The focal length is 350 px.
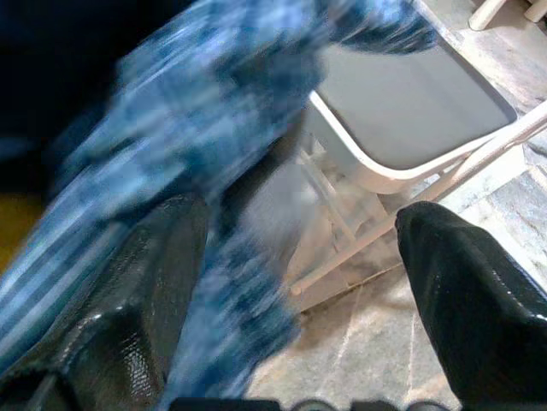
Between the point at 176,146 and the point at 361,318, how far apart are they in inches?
28.71

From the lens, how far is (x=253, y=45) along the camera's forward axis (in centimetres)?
10.8

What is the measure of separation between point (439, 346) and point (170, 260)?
63 millimetres

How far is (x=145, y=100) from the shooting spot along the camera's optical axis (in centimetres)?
10.1

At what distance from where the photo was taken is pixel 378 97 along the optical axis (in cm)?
46.2

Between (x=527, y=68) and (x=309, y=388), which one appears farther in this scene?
(x=527, y=68)

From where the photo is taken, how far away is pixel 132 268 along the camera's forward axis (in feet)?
0.210

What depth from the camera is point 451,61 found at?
56.2 cm

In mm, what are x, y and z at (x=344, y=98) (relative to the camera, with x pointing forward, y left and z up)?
(445, -90, 134)

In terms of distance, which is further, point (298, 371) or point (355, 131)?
point (298, 371)

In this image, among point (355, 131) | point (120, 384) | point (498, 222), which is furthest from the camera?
point (498, 222)

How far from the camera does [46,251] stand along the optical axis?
93 millimetres

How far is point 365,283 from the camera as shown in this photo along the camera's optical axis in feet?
2.566

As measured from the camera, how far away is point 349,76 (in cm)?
46.6

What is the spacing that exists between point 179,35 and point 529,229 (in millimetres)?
1104

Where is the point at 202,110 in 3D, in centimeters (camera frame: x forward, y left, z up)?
(10.3, 2.2, 2.8)

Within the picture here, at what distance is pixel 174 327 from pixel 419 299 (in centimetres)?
6.1

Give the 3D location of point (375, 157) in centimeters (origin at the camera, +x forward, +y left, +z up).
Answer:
(40.9, -11.9, 5.2)

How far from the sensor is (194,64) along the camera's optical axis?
102 millimetres

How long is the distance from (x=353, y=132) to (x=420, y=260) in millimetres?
355

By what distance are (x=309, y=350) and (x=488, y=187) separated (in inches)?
27.48

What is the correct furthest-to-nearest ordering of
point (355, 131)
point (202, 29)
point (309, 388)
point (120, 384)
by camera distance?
1. point (309, 388)
2. point (355, 131)
3. point (202, 29)
4. point (120, 384)

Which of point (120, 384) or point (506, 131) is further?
point (506, 131)
